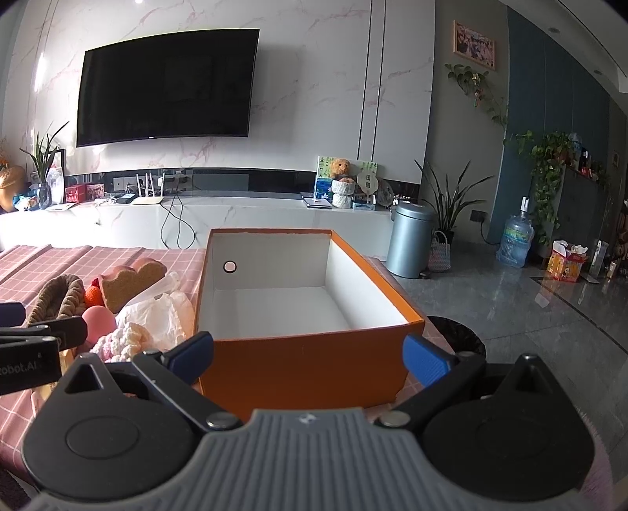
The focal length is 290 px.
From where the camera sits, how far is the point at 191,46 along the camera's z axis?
124.9cm

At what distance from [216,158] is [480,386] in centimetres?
185.0

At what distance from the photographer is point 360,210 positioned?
1.714 m

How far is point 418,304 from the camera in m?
1.363

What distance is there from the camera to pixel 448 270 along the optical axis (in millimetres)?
1773

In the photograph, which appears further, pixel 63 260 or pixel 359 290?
pixel 63 260

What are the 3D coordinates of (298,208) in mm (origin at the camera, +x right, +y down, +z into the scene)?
(-69, -310, 1619)

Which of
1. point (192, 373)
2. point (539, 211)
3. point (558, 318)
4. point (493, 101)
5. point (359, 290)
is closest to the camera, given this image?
point (192, 373)

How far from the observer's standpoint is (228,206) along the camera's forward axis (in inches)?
61.03

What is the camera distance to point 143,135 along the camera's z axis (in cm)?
142.6

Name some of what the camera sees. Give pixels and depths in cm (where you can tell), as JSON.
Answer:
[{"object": "grey bin", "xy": [410, 240], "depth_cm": 154.8}, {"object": "white marble TV bench", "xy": [196, 220], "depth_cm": 154.8}, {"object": "water bottle", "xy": [516, 240]}, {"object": "wall-mounted TV", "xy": [165, 87], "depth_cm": 132.9}, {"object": "open orange box", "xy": [310, 366], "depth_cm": 24.2}]

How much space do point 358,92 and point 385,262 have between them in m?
1.096

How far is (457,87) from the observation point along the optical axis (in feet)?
5.424

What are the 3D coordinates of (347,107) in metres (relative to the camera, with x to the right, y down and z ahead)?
(0.224, -0.978, 1.644)

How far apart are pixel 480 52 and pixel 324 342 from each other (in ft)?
8.176

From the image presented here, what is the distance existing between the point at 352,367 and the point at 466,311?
1.312 metres

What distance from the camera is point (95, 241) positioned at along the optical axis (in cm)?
147.7

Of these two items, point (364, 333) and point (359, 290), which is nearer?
point (364, 333)
